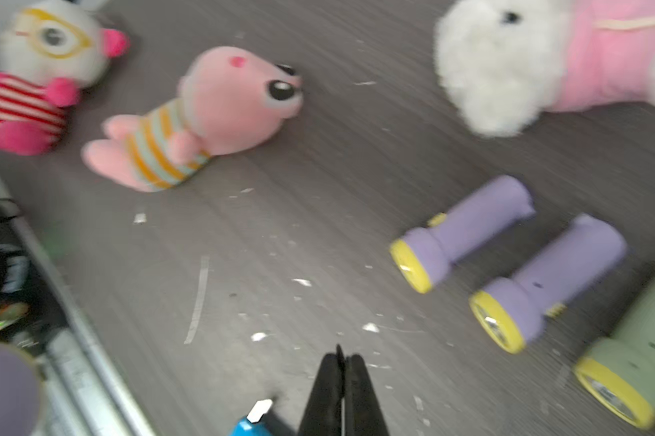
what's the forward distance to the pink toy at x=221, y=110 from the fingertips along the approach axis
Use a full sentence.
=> Along where the gripper points, the separation between its tips and the pink toy at x=221, y=110 is 23.7 centimetres.
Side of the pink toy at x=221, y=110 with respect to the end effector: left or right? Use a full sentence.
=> From the hand's current position, the pink toy at x=221, y=110 is to the left.
